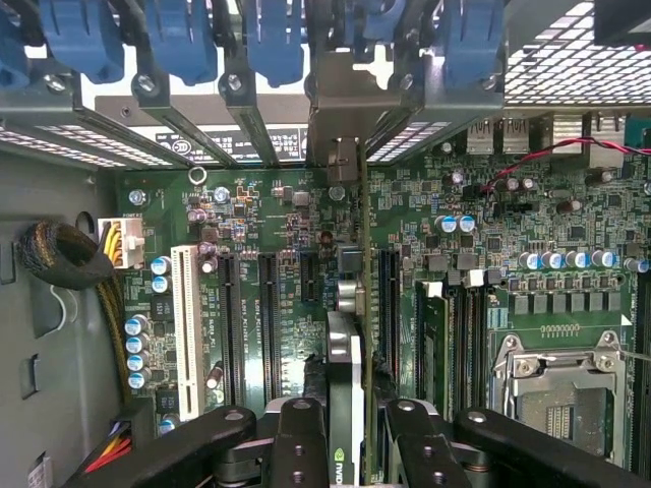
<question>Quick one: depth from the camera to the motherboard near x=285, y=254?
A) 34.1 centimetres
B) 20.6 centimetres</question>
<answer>B)</answer>
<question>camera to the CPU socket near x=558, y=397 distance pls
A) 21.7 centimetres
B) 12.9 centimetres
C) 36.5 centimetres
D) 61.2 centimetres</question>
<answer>A)</answer>
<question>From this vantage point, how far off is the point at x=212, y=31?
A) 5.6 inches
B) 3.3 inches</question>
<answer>B)</answer>
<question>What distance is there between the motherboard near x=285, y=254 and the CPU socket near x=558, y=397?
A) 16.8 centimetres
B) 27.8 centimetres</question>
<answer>A)</answer>
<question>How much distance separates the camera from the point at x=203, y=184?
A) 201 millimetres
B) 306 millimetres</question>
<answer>A)</answer>
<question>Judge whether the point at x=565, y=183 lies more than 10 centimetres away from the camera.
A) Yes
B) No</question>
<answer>A)</answer>
